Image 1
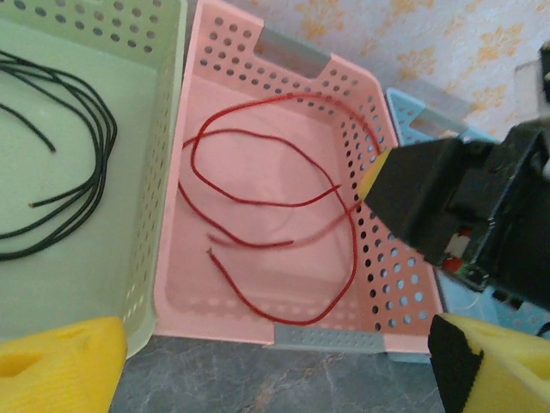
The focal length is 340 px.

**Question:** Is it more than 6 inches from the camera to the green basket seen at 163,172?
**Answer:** Yes.

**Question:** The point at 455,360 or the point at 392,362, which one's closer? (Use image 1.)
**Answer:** The point at 455,360, by the look of it.

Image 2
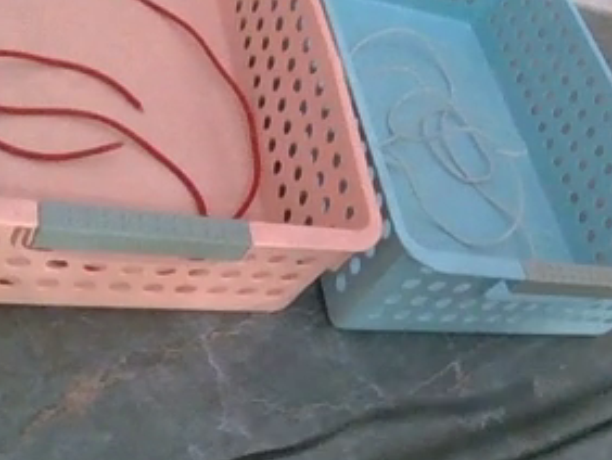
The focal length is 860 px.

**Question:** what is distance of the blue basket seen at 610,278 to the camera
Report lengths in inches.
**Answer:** Somewhere near 16.2 inches.

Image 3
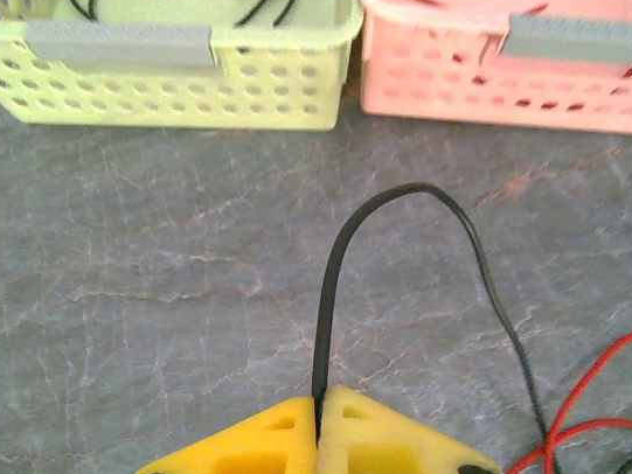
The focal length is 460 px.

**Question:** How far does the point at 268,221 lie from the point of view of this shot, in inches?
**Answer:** Somewhere near 10.0 inches.

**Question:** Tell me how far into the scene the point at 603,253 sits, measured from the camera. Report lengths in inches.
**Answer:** 9.6 inches, roughly.

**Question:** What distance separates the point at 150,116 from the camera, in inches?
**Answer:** It's about 10.4 inches away.

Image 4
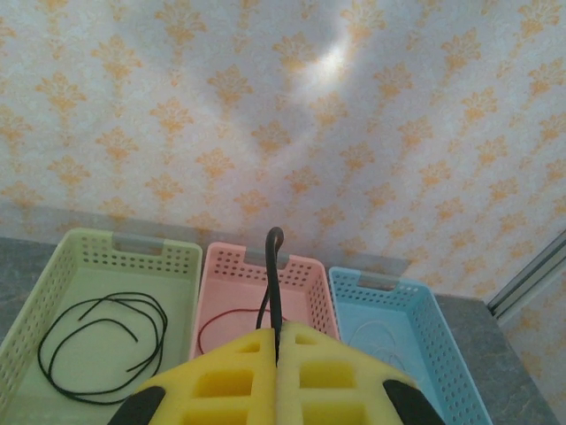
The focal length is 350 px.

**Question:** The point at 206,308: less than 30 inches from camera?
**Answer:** Yes.

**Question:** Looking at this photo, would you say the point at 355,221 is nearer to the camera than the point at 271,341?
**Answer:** No.

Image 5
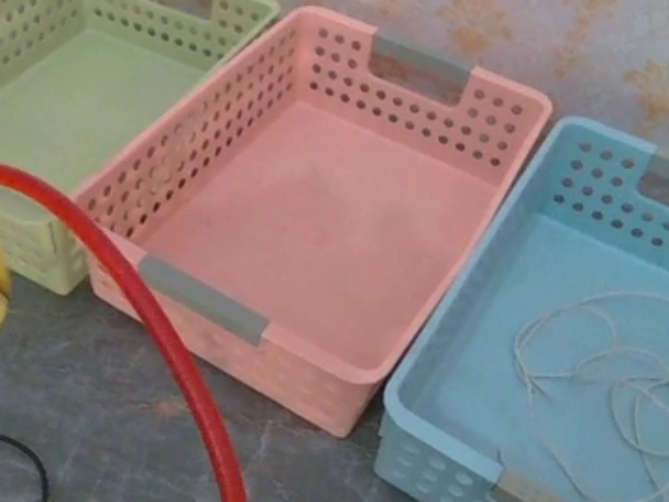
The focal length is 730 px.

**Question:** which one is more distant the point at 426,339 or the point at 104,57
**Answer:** It would be the point at 104,57.

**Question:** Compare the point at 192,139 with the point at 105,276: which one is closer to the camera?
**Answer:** Should be the point at 105,276.

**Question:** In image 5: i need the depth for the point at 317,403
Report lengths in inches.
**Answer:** The camera is 16.2 inches from the point at 317,403.

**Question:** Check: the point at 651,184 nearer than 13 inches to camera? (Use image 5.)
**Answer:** No.

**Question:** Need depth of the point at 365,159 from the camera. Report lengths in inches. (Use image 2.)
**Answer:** 15.1 inches, roughly.

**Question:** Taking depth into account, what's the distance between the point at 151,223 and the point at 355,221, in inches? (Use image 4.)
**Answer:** Straight line: 14.2 inches.

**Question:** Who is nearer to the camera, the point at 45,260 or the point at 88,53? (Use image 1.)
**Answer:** The point at 45,260 is nearer the lens.

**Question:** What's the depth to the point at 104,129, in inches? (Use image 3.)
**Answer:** It's roughly 11.0 inches from the lens.

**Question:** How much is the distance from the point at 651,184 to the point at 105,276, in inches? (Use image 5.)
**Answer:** It comes to 14.7 inches.

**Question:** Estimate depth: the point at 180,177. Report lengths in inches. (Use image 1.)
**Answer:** The point at 180,177 sits about 11.6 inches away.

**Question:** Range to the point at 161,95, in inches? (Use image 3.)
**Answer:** The camera is 9.5 inches from the point at 161,95.

